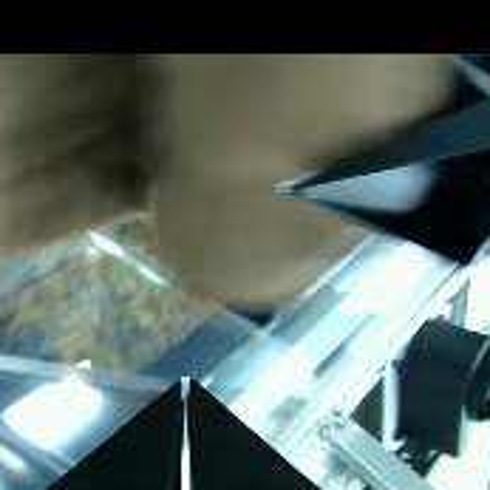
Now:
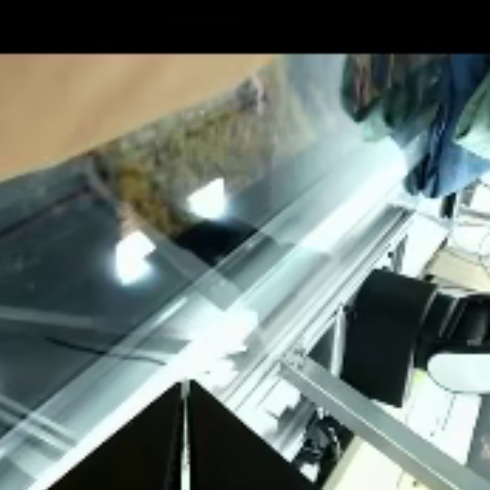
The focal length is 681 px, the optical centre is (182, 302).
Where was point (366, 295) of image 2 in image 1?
[414, 349]
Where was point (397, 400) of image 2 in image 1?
[454, 450]
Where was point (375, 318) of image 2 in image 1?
[425, 371]
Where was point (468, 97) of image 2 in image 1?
out of view
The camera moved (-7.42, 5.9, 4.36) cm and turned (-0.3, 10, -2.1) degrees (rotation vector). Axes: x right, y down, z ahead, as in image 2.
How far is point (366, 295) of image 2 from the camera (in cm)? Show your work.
Same point in image 1: (414, 349)
Lens distortion: small
With the camera's turn undone = (414, 349) rotated by (0.3, -10, 2.1) degrees = (286, 350)
Disparity in x = 286 - 366 = -80 px
Pixels from centre = 286 - 182 = 104 px
Depth = (focal length · move right - pixels from centre · move ahead) / disparity = (681 · (-7.42) - 104 · 4.36) / (-80) = (-5053.02 - 453.44) / (-80) = -5506.46 / (-80) = 68.8 cm
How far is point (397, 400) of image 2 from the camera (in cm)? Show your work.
Same point in image 1: (454, 450)
Lens distortion: small
With the camera's turn undone = (454, 450) rotated by (0.3, -10, 2.1) degrees = (319, 446)
Disparity in x = 319 - 397 = -78 px
Pixels from centre = 319 - 182 = 137 px
Depth = (focal length · move right - pixels from centre · move ahead) / disparity = (681 · (-7.42) - 137 · 4.36) / (-78) = (-5053.02 - 597.32) / (-78) = -5650.34 / (-78) = 72.4 cm
